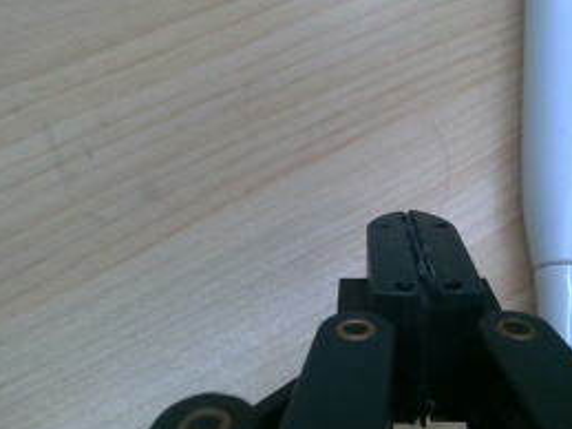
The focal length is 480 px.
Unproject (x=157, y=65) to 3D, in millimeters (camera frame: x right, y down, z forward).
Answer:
(-43, -51, 173)

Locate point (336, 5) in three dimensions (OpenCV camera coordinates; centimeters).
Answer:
(1.9, -7.8, 17.9)

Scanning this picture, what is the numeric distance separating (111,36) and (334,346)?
0.505ft

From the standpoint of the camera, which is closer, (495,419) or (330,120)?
(495,419)

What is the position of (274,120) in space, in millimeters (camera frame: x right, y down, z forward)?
(-3, -31, 160)

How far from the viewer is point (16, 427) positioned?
0.13 metres

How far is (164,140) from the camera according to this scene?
0.526ft

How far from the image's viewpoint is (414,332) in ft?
0.25

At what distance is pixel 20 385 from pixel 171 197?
0.205 feet

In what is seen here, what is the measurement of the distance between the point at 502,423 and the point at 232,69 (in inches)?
5.59

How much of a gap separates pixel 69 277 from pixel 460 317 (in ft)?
0.37

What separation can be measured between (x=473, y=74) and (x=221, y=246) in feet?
0.34

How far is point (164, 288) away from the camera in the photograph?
5.51 inches

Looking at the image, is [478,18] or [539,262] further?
[478,18]

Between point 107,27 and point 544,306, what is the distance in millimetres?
172

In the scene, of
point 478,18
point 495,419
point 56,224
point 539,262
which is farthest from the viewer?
point 478,18

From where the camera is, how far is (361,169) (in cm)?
15.0

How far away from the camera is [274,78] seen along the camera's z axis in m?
0.17

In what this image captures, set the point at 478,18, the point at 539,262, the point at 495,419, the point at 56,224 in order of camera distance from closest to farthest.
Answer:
the point at 495,419
the point at 539,262
the point at 56,224
the point at 478,18

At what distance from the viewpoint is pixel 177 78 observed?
0.17 metres

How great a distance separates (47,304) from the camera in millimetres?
141

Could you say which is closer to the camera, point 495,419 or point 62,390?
point 495,419

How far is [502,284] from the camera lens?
0.430 ft
